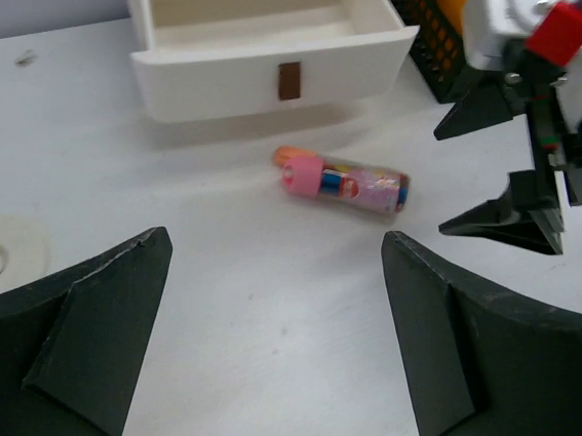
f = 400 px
<question>Find which of the brown drawer handle at (x=288, y=71) and the tape roll is closer to the robot's fingertips.</question>
<answer>The brown drawer handle.</answer>
